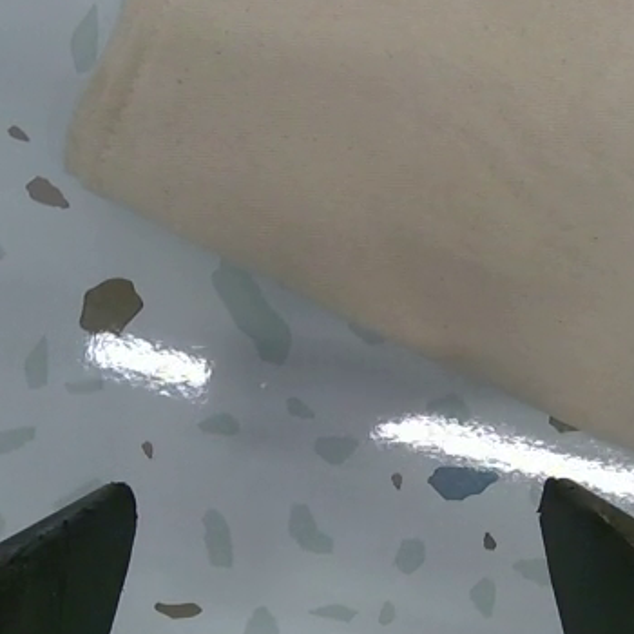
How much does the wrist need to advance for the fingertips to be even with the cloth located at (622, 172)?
around 0.078 m
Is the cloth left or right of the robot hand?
right
